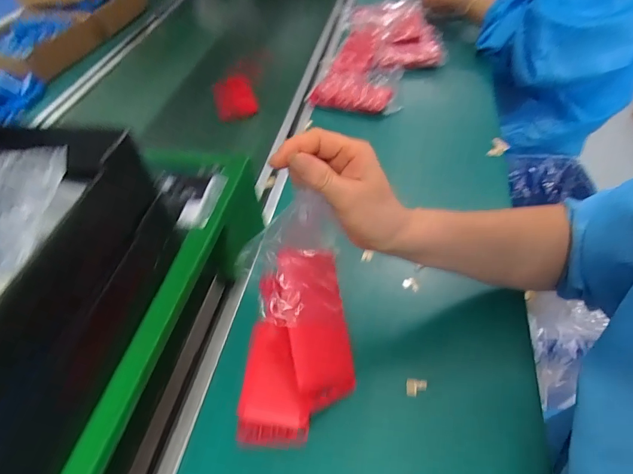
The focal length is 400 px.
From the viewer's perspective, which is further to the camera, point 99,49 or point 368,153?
point 99,49

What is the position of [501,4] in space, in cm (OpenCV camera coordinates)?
(32.8, -40.7, 75.4)

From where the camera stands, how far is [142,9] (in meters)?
1.002

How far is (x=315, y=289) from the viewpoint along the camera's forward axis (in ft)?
1.136

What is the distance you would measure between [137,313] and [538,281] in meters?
0.360

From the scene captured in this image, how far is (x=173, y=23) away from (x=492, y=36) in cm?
73.2

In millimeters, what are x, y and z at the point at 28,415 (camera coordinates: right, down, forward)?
(-198, 124, 273)

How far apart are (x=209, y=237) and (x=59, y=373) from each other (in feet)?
0.502

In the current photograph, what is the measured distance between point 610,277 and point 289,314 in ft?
0.850

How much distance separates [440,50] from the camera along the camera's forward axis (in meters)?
0.783

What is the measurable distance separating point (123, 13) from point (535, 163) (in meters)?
0.961

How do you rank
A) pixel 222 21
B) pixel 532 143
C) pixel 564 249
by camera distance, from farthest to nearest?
1. pixel 222 21
2. pixel 532 143
3. pixel 564 249

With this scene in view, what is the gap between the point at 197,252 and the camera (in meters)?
0.362

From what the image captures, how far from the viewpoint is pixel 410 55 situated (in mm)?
760

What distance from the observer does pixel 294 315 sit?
33.9 centimetres

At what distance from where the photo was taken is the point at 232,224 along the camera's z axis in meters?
0.403

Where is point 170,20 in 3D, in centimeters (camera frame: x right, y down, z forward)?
(-34.6, -51.0, 103.7)

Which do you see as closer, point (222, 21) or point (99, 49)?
point (99, 49)

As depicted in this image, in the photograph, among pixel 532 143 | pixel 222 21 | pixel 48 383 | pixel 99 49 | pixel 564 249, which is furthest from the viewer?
pixel 222 21

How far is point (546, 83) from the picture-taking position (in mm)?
753

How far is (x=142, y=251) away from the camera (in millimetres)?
309

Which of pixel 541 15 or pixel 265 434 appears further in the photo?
pixel 541 15

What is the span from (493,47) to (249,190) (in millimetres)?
579
